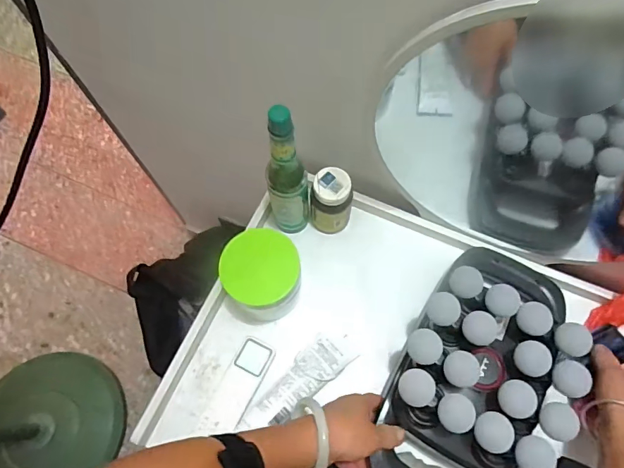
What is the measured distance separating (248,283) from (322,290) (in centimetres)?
12.2

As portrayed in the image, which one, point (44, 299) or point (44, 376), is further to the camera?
point (44, 299)

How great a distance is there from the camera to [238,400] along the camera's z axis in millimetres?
531

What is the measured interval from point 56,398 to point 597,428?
1.309 m

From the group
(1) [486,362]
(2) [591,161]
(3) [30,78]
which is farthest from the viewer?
(3) [30,78]

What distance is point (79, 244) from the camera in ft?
4.903

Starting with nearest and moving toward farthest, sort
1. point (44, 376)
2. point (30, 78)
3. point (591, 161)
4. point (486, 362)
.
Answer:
1. point (486, 362)
2. point (591, 161)
3. point (44, 376)
4. point (30, 78)

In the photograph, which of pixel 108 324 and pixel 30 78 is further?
pixel 30 78

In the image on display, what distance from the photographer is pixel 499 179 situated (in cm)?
57.2

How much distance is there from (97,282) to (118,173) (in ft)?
1.308

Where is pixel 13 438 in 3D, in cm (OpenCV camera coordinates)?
(-72.0, 49.7, 109.4)

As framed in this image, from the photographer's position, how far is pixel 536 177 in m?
0.557

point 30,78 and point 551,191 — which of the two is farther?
point 30,78

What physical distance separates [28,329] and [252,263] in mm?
1230

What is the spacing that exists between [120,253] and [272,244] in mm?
1136

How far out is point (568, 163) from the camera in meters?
0.522

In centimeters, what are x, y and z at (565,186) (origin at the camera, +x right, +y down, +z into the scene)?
(33.5, -6.3, 54.8)

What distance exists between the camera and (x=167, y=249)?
1477mm

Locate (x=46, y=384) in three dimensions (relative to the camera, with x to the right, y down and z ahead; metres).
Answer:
(-0.742, 0.422, 1.258)

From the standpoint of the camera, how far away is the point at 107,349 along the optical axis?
1.322 meters

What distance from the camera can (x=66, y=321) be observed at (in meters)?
1.364

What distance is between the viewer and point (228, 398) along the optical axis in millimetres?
531

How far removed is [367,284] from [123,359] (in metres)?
0.997
